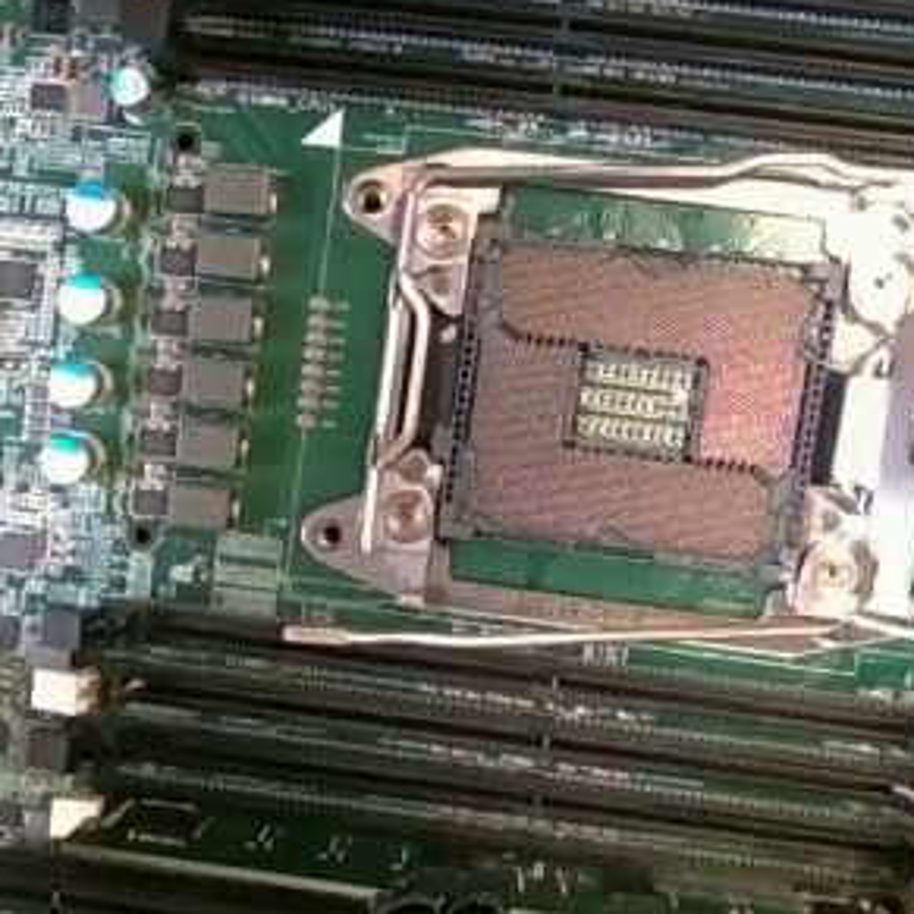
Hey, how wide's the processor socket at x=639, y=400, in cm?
About 8.4 centimeters
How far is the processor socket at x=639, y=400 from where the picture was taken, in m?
About 0.203 meters
